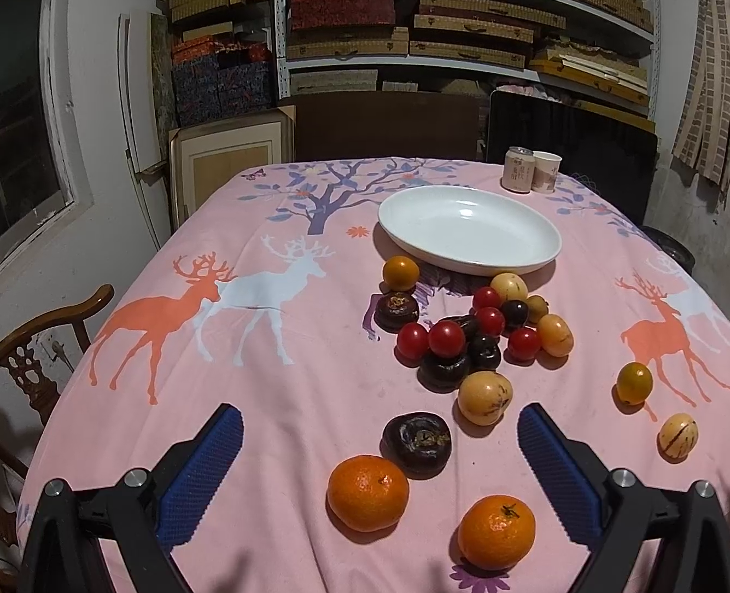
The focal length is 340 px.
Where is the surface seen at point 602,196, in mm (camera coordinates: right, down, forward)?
(1200, -531, 1353)

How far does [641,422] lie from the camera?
0.207m

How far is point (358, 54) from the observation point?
120.1cm

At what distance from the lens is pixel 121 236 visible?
1197 mm

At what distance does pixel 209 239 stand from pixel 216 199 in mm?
181

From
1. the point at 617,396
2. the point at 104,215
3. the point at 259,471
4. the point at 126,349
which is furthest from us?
the point at 104,215

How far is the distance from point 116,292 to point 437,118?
1.624 metres

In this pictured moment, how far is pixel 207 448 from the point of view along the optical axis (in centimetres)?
8.1

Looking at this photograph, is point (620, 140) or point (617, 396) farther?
point (620, 140)

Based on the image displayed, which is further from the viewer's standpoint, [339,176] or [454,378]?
[339,176]

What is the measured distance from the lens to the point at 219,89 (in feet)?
4.405

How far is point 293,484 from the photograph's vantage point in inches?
7.63

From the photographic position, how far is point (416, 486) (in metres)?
0.195

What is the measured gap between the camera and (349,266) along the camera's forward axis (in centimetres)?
40.9

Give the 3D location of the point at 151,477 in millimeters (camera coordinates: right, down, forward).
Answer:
(-53, 43, 61)

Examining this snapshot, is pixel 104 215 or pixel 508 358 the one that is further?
pixel 104 215

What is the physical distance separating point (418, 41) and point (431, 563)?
163.5 cm

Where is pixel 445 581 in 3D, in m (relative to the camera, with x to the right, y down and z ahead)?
(0.044, 0.159, 0.134)

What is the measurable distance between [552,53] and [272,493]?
1.841 metres

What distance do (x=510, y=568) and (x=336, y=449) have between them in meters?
0.143

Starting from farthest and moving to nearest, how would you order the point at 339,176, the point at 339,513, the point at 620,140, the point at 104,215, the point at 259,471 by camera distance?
1. the point at 620,140
2. the point at 104,215
3. the point at 339,176
4. the point at 259,471
5. the point at 339,513

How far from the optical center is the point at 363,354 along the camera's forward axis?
295mm

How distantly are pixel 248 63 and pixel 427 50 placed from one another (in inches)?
34.17
